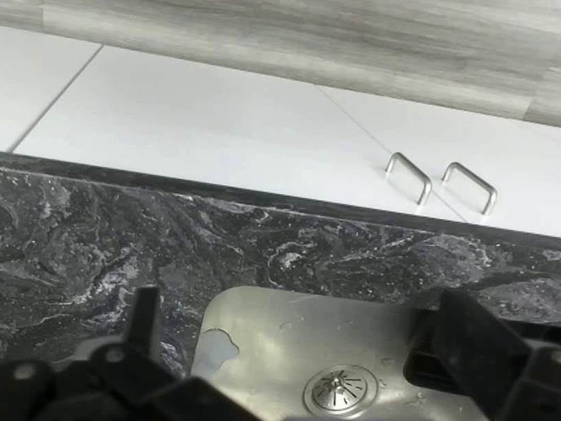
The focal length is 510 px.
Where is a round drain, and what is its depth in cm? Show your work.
Location: (341, 387)
Endpoints: (304, 391), (377, 391)
Size in pixels = 377 - 304 = 73 px
True size ~ 11.7 cm
Distance from the camera = focal length * true size / size in pixels = 510 * 11.7 / 73 = 81.7 cm
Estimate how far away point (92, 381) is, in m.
0.112
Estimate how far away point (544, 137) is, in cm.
107.1
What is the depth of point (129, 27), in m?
1.149
